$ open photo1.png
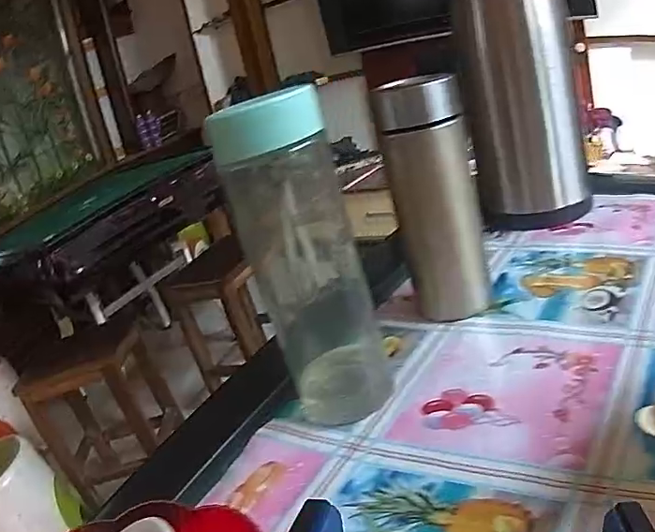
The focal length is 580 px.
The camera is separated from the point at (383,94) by 0.401 m.
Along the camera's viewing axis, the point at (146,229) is 1.777 m out.
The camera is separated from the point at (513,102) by 0.541 m.
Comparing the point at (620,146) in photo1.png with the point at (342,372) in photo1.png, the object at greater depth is the point at (620,146) in photo1.png.
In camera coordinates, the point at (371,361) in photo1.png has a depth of 0.365 m.
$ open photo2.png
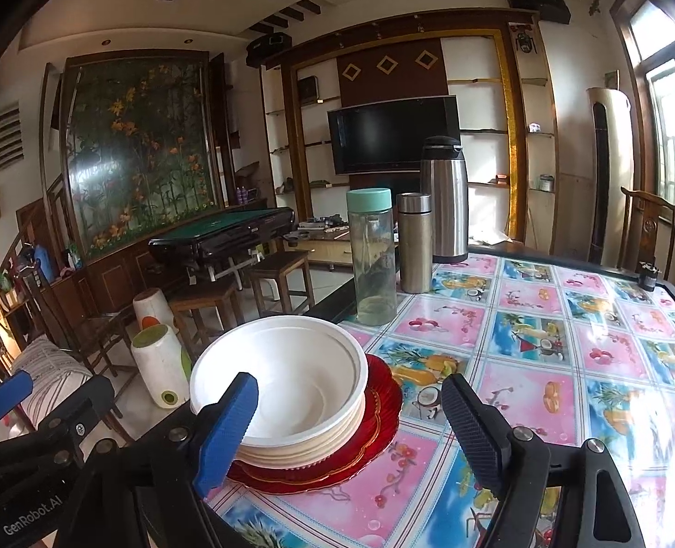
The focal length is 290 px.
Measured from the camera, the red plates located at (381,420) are 0.230 m away.
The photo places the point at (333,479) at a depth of 0.171 m.
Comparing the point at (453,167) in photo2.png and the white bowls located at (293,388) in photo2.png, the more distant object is the point at (453,167) in photo2.png.
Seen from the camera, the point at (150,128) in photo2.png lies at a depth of 2.284 m.
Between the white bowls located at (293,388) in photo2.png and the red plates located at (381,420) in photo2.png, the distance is 0.089 m.
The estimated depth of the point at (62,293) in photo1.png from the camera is 1.575 m.
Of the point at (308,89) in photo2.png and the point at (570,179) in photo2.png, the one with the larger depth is the point at (308,89) in photo2.png.
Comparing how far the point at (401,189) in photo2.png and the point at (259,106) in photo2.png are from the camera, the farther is the point at (259,106) in photo2.png.
